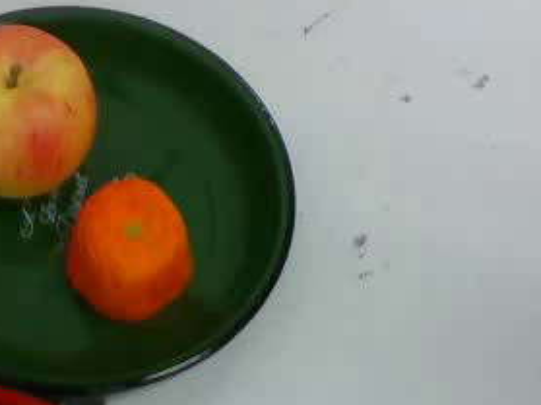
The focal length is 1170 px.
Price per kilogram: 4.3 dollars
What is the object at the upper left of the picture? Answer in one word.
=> Apple
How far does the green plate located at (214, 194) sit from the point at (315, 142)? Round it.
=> 7 centimetres
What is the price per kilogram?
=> 4.3 dollars
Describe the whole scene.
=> A dark green round dish holding a red and yellow apple and an orange citrus fruit sits on a white surface, partly cut off by the left edge. The surface to the right is empty apart from a few dark marks. A bit of something red shows in the bottom left corner.
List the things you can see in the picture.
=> apple, orange fruit, dark green plate, part of a red object, white surface
